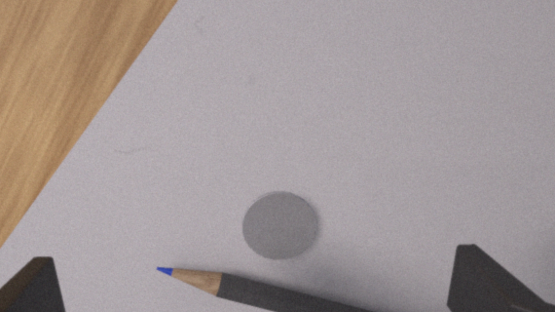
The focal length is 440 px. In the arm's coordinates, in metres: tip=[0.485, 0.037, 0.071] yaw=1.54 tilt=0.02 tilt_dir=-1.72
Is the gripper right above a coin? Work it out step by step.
Coin: pixel (278, 225)
Going straight down, the gripper lands at: (256, 191)
Gap right in the picture ≈ 0.007 m
Gap up in the picture ≈ -0.012 m
Picture right, in the arm's axes = (cos(yaw), sin(yaw)) = (cos(1.54), sin(1.54)) = (0.031, 1.000)
Picture up, in the arm's axes = (-sin(yaw), cos(yaw)) = (-1.000, 0.031)
Move = gap right × picture right + gap up × picture up = 0.007 × (0.031, 1.000) + (-0.012) × (-1.000, 0.031) = (0.012, 0.007) m
New position = tip + move = (0.485, 0.037) + (0.012, 0.007) = (0.497, 0.044) m
Distance to move = √(0.012² + 0.007²) = 0.014 m
Lined up (within 0.02 m)? 0.014 < 0.02, so yes
